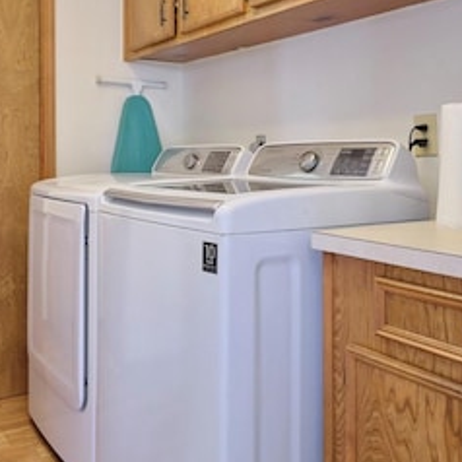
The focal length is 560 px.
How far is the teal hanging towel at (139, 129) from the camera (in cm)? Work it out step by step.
Opposite edges: (143, 94), (128, 174)
True size ~ 39.1 cm
Size in the image = sqrt((143 - 128)**2 + (174 - 94)**2) = 81 px
Distance from the camera = focal length * true size / size in the image = 560 * 39.1 / 81 = 270.3 cm
